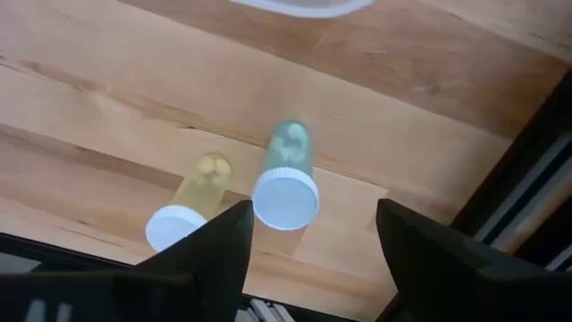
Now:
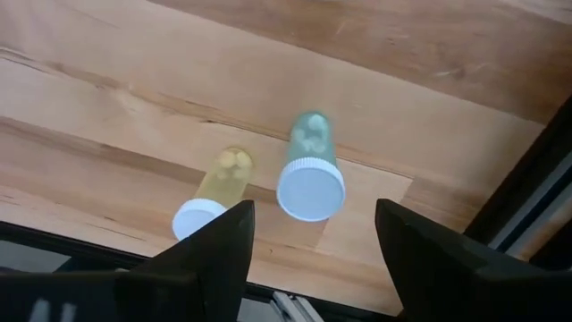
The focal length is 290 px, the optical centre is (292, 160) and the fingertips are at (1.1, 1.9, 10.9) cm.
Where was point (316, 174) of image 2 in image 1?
[291, 184]
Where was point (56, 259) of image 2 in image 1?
[26, 264]
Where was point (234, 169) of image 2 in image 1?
[213, 175]
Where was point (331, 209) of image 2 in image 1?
[306, 219]
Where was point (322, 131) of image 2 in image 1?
[301, 140]
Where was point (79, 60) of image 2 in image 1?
[57, 60]
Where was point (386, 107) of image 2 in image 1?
[364, 119]
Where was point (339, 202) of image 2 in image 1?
[312, 212]
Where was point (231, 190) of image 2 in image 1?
[209, 197]
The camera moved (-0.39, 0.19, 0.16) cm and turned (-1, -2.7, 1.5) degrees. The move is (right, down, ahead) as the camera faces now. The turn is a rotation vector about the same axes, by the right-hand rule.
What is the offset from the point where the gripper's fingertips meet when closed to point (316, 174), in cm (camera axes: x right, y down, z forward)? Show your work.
Same point in image 1: (291, 184)
Lens distortion: small, but the point shifts too little to triangulate reliably
Depth ≈ 10.6 cm
Right of the camera = (x − centre x) × depth / focal length = (316 − 292) × 10.6 / 290 = 0.9 cm
Down from the camera = (y − centre y) × depth / focal length = (174 − 160) × 10.6 / 290 = 0.5 cm
From the fingertips = (right, down, depth) − fingertips = (0.9, 0.5, 10.6) − (1.1, 1.9, 10.9) = (-0.2, -1.4, -0.3) cm
Is that point where the fingertips would close? maybe
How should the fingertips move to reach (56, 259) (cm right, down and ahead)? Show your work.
Same point in image 1: (26, 264)
Lens distortion: small
With the camera's turn undone = (26, 264) rotated by (1, 2.7, -1.5) degrees = (54, 261)
Disparity in x = 54 − 56 = -2 px, too small to triangulate
Depth ≈ 22.8 cm
Right of the camera ≈ -18.8 cm
Down from the camera ≈ 7.9 cm
From the fingertips = (right, down, depth) − fingertips = (-18.8, 7.9, 22.8) − (1.1, 1.9, 10.9) = (-19.9, 6.0, 11.9) cm
Is that point where the fingertips would close? no
